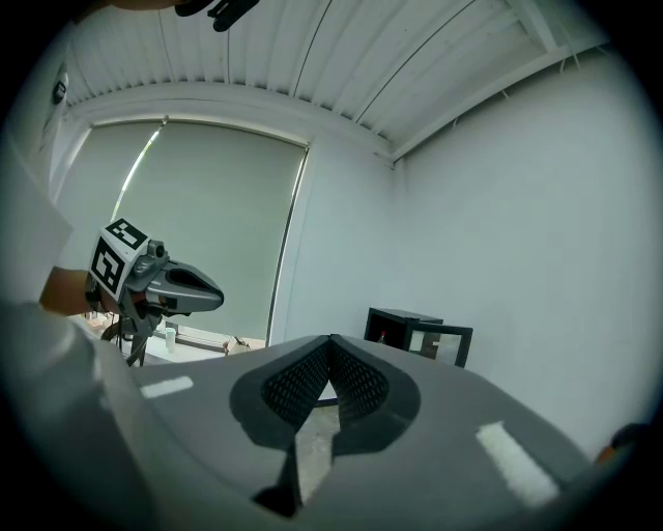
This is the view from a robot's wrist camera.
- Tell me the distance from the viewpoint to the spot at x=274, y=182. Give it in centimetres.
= 134.8
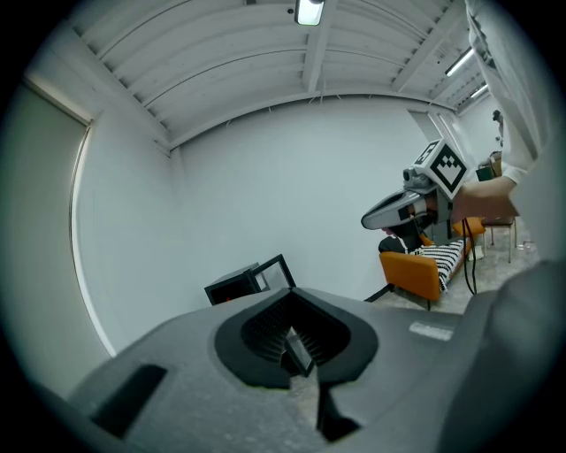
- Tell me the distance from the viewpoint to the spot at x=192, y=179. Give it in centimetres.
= 138.5
